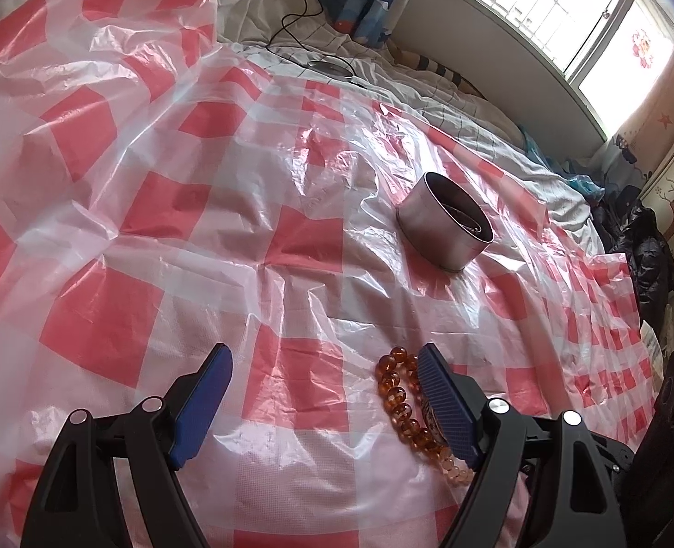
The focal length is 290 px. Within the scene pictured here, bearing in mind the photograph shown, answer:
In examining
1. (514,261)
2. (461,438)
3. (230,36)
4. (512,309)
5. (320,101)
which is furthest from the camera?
(230,36)

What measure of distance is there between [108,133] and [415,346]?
0.268m

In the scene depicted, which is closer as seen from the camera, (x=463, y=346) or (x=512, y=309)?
(x=463, y=346)

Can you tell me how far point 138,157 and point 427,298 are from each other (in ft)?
0.852

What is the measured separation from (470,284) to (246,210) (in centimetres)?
22.2

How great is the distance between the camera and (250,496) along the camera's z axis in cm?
8.8

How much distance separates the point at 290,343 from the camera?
0.514 feet

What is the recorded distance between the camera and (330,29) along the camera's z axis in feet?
1.867

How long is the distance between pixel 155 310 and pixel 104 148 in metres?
0.125

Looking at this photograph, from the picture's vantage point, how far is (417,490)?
0.123m

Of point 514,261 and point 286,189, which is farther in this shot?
point 514,261

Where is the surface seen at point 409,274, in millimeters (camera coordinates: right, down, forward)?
(59, 0, 225)

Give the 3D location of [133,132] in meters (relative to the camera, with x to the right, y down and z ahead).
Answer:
(-0.163, -0.115, 0.166)

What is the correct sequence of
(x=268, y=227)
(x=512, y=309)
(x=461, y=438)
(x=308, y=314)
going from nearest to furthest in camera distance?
1. (x=461, y=438)
2. (x=308, y=314)
3. (x=268, y=227)
4. (x=512, y=309)

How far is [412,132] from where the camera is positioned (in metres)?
0.412

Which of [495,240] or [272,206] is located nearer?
[272,206]

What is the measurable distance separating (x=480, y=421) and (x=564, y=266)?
548mm

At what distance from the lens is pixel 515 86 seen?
2.596ft

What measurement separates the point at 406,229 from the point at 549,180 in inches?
31.65

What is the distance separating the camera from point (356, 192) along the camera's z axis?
0.251m

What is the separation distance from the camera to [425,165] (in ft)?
1.232

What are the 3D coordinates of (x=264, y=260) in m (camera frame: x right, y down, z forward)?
(-0.050, -0.010, 0.192)

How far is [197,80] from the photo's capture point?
25.1 centimetres
